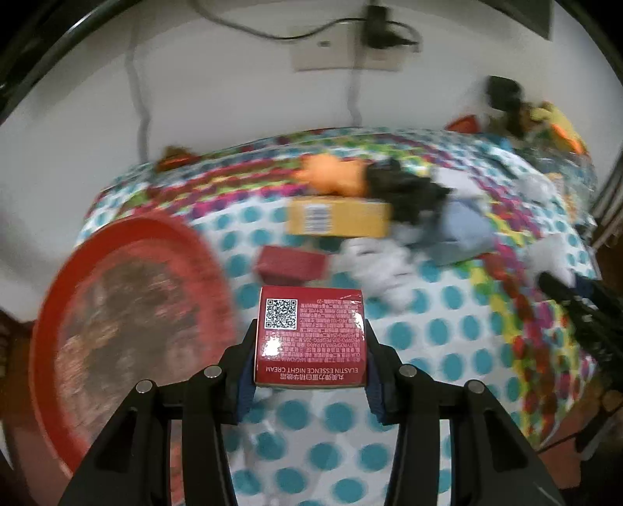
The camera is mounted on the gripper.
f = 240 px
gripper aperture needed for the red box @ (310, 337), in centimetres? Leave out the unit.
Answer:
4.5
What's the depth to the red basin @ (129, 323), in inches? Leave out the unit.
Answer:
7.7
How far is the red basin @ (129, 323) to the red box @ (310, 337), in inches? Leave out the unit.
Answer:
8.7
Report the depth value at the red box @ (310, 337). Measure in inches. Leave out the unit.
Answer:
3.7
